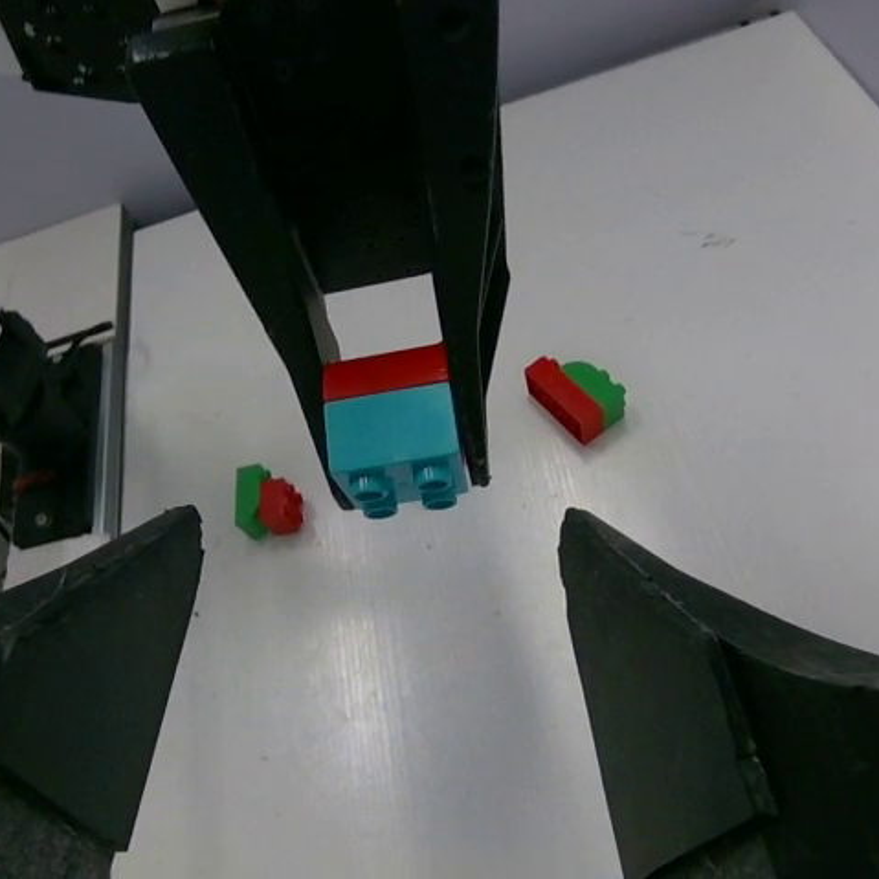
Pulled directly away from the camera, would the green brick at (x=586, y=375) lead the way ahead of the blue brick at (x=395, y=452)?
Yes
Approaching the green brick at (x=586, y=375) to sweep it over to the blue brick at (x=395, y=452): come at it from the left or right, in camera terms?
Right
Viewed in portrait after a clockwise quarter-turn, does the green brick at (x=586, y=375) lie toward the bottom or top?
Bottom
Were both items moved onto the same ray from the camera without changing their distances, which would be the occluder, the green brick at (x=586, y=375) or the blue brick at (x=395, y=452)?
The blue brick
